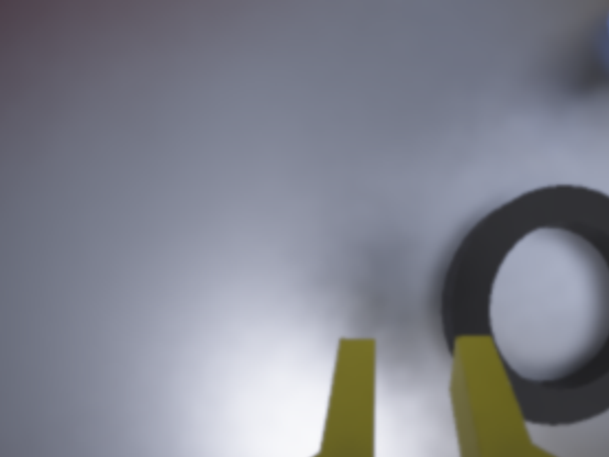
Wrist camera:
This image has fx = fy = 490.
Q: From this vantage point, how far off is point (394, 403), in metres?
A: 0.218 metres.
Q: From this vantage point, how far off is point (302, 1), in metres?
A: 0.246 metres.
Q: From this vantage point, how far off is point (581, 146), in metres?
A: 0.223 metres.
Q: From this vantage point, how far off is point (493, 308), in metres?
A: 0.218 metres.
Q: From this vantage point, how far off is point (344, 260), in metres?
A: 0.228 metres.
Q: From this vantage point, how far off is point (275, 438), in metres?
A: 0.221 metres.
